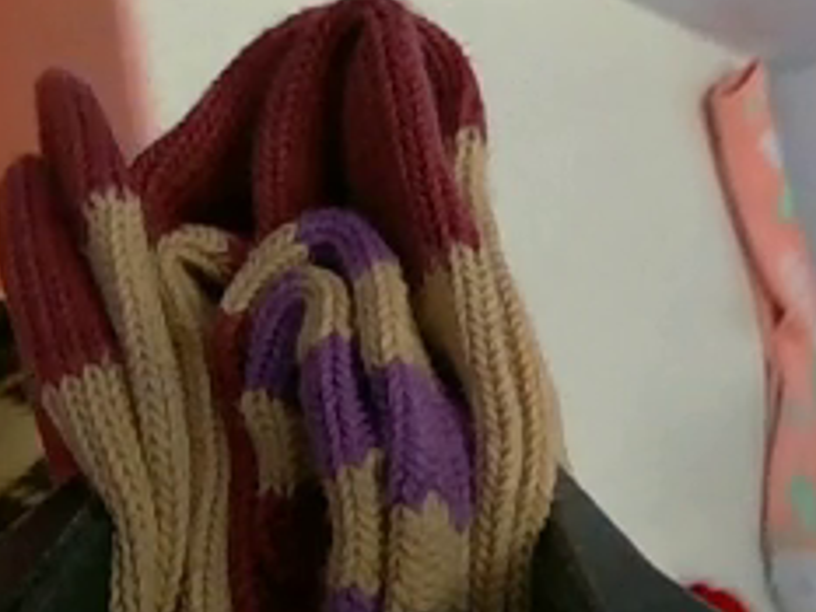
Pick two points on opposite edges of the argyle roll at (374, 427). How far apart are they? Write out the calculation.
True size ≈ 4.2 cm
Opposite edges: (98, 494), (547, 386)
Size in pixels = √((547 - 98)² + (494 - 386)²) = 462 px
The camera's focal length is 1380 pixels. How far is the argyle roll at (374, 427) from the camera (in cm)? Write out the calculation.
Depth = focal length × true size / size in pixels = 1380 × 4.2 / 462 = 12.5 cm
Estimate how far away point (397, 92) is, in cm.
13.5
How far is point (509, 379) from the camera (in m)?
0.124
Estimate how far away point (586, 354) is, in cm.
69.1
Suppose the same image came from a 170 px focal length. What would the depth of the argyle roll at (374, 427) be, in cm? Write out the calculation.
Depth = focal length × true size / size in pixels = 170 × 4.2 / 462 = 1.5 cm
